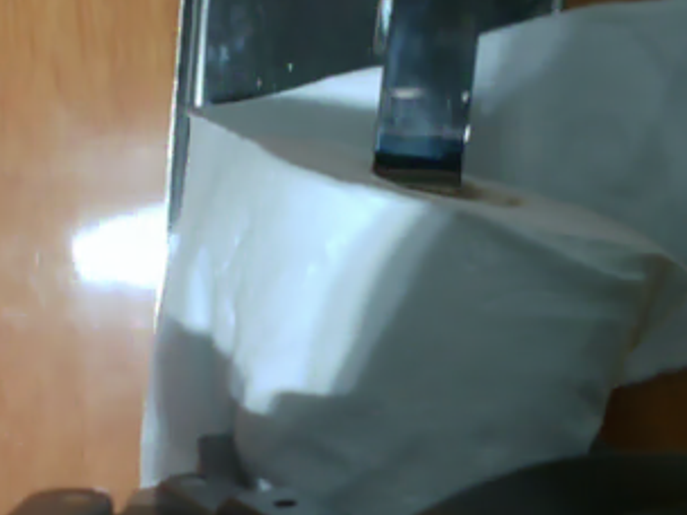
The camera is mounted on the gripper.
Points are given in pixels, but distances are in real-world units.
Give an estimate of the distance between pixel column 412, row 236 and pixel column 138, row 348. Reply in plain English.
The 3D distance between pixel column 412, row 236 and pixel column 138, row 348 comes to 5.2 in.
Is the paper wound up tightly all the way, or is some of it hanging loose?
Some hangs loose
How far is the roll at column 392, row 348 to pixel column 459, row 328? Reply in plain English.
The distance from the roll at column 392, row 348 to pixel column 459, row 328 is 0.5 in.
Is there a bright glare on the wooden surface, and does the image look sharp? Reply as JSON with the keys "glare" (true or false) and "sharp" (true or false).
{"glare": true, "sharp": false}
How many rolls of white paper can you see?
Just one
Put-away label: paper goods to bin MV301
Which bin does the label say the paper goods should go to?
The label says they should go to bin MV301.
Which of the roll at column 392, row 348 and pixel column 32, row 247 is at the front, depth-wise? Reply in plain English.
Between the roll at column 392, row 348 and pixel column 32, row 247, the one that comes first in depth is the roll at column 392, row 348.
From this vantage point, how far off is pixel column 138, row 348? Reply in plain English.
From the viewpoint of this photo, pixel column 138, row 348 is 11.5 in away.
